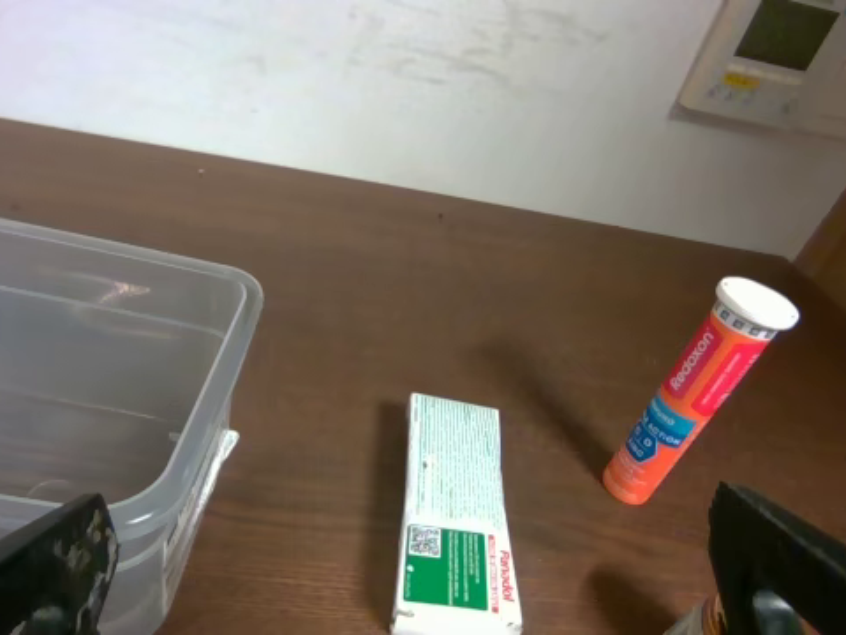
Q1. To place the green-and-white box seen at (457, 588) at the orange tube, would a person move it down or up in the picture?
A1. up

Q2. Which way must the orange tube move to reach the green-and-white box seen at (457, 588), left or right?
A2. left

